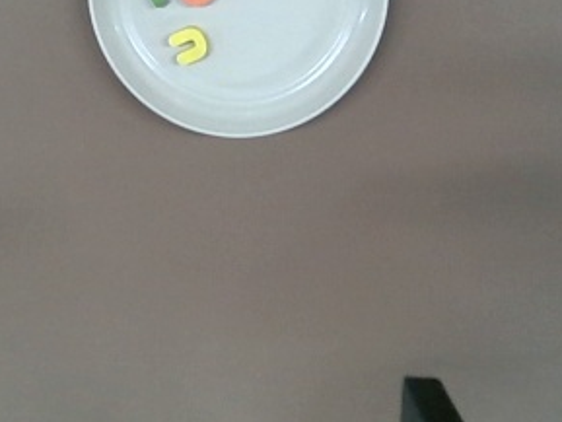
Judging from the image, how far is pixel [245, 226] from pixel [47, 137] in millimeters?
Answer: 161 millimetres.
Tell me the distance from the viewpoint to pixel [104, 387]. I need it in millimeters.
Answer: 626 millimetres.
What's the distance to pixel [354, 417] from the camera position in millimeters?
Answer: 640 millimetres.
